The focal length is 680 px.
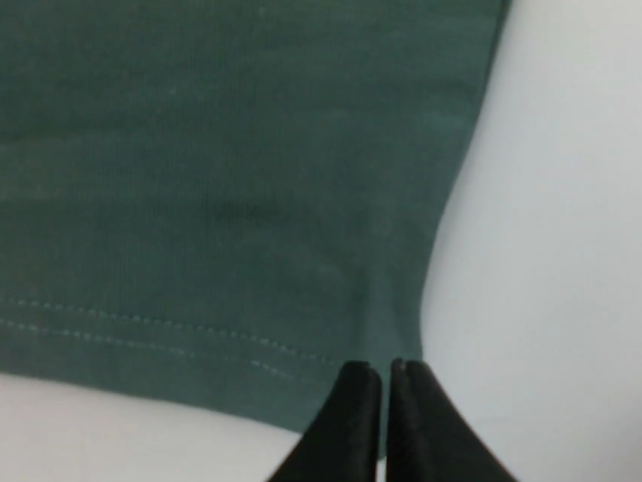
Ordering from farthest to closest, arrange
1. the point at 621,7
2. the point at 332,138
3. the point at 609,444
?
the point at 609,444, the point at 332,138, the point at 621,7

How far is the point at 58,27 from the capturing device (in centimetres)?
11.0

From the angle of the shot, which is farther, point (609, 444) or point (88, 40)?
point (609, 444)

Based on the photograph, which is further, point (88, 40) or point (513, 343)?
point (513, 343)

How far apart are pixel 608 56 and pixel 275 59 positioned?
5.1 cm

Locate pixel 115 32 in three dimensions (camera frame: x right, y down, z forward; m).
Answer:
(-0.032, -0.033, 0.110)

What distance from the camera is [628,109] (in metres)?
0.103

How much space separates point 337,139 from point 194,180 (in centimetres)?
2.7

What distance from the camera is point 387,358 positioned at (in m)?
0.136

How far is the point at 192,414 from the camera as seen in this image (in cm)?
15.3

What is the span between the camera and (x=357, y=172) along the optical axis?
4.62 inches

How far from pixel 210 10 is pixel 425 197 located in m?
0.046

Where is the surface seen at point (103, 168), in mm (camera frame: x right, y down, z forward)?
(-38, -13, 123)

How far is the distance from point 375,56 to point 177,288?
60 millimetres

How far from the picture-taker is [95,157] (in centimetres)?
12.2

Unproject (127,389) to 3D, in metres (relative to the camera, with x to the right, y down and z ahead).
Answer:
(-0.041, 0.032, 0.150)

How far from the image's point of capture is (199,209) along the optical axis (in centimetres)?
12.5

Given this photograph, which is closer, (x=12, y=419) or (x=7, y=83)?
(x=7, y=83)

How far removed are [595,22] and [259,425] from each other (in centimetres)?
10.7

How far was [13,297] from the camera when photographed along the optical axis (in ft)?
0.461

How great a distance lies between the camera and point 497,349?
13.3cm

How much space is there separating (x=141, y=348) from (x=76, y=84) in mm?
56

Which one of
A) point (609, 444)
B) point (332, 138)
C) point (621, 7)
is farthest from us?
point (609, 444)
